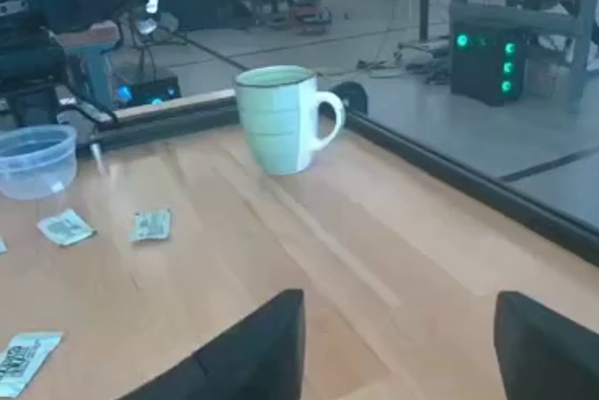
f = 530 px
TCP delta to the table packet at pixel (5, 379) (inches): 9.1 to the left, then 5.9 down, then 7.4 forward
